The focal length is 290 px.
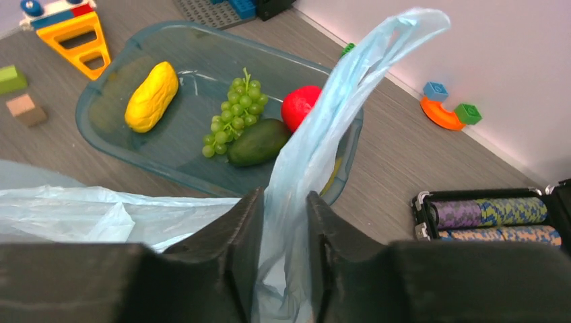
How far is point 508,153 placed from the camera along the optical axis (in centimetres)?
52.4

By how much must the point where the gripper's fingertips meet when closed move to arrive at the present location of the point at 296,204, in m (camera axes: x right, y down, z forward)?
(0.008, 0.003, -0.008)

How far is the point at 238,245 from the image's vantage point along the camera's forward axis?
0.266 ft

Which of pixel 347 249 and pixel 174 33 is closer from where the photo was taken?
pixel 347 249

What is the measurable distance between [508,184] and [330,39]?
42.5 cm

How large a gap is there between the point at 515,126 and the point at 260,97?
17.10 inches

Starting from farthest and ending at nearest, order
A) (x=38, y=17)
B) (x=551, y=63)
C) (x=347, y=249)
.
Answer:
(x=38, y=17)
(x=551, y=63)
(x=347, y=249)

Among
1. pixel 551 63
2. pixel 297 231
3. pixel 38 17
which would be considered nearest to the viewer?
pixel 297 231

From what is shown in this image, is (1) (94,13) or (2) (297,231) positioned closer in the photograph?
(2) (297,231)

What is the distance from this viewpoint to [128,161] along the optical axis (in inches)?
13.68

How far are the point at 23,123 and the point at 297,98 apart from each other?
0.41 meters

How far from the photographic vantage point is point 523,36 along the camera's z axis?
1.327 ft

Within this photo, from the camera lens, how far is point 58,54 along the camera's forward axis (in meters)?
0.50

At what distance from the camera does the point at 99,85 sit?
0.39 metres

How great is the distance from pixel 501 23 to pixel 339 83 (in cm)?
42.1

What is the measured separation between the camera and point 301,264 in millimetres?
134

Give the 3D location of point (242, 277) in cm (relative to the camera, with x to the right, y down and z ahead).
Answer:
(-1.3, 3.5, 8.8)

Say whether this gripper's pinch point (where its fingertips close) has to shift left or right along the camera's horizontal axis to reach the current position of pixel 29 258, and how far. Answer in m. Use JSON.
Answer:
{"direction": "left", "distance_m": 0.027}

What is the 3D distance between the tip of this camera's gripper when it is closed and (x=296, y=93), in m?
0.31

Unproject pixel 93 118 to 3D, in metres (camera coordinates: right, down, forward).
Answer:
(-0.252, -0.058, 0.377)

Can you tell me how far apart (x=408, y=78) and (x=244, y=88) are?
1.066ft

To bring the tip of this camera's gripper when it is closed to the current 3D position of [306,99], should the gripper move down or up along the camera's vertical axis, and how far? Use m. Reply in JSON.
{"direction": "up", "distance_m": 0.109}

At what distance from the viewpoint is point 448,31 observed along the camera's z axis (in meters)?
0.47

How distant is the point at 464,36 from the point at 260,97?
337 millimetres

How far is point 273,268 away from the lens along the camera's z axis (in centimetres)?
13.8

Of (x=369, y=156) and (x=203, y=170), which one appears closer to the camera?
(x=203, y=170)

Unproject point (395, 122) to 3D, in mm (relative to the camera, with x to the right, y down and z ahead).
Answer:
(196, -72, 524)
